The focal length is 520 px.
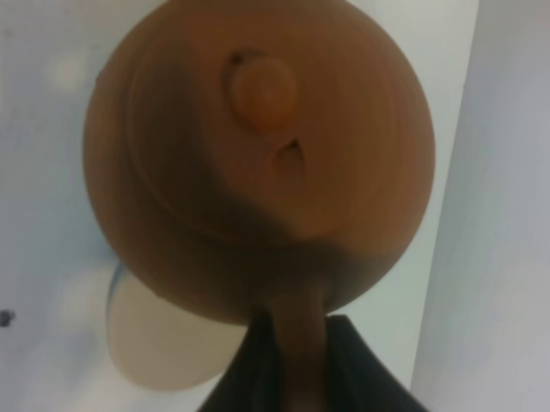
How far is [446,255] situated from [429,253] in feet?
0.16

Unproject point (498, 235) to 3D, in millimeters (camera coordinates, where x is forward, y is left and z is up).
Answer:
(445, -192, -22)

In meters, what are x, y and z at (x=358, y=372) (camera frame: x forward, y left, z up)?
(0.089, -0.015, -0.028)

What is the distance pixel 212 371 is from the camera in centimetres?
27.5

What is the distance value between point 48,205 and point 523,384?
44.2cm

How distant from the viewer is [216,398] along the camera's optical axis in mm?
84

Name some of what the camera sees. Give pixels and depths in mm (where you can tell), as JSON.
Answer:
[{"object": "brown teapot", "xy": [259, 154]}, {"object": "cream saucer", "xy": [150, 344], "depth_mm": 238}]

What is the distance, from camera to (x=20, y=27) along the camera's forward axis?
0.17 metres

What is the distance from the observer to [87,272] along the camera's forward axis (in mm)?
212

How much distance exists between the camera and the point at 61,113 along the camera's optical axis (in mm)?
187

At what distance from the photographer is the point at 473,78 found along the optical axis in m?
0.40

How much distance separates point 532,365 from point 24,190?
44.2 centimetres

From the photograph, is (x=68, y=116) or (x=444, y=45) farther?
(x=444, y=45)

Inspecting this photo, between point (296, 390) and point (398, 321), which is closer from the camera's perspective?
point (296, 390)

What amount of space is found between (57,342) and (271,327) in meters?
0.14

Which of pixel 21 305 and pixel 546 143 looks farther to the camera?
pixel 546 143

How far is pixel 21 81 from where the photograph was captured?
0.567 feet

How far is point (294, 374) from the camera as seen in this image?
97 millimetres
